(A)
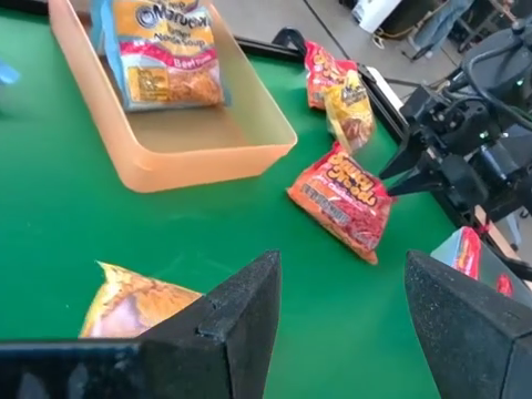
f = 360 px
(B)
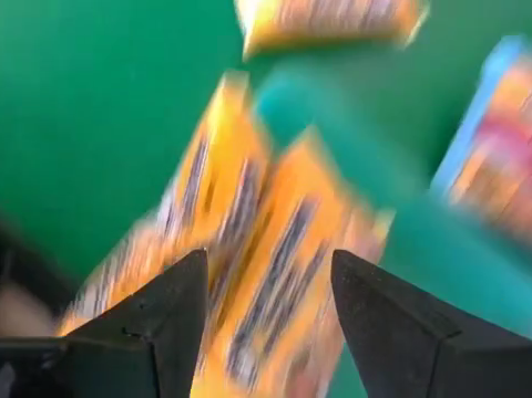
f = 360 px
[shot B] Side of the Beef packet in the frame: right.
